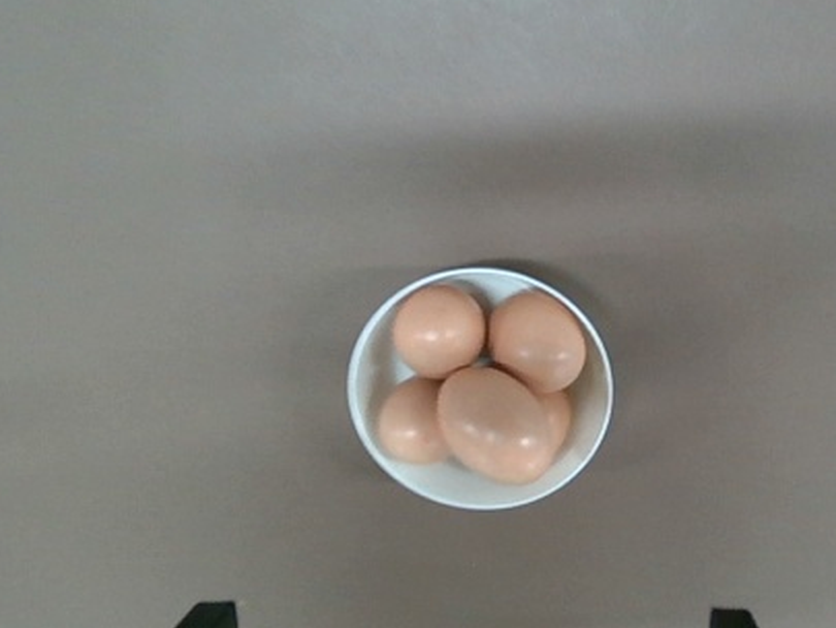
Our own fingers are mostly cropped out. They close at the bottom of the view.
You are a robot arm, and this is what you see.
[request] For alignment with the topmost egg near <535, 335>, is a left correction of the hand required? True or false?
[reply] false
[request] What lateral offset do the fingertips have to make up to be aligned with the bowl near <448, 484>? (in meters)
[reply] 0.028 meters left
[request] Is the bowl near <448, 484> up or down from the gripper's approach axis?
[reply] down
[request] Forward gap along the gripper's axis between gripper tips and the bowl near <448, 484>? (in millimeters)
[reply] 225 millimeters
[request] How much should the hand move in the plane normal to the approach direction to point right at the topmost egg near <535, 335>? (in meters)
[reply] 0.014 meters right and 0.036 meters up
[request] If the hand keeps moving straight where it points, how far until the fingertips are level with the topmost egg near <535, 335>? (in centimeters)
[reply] 19.6 centimeters
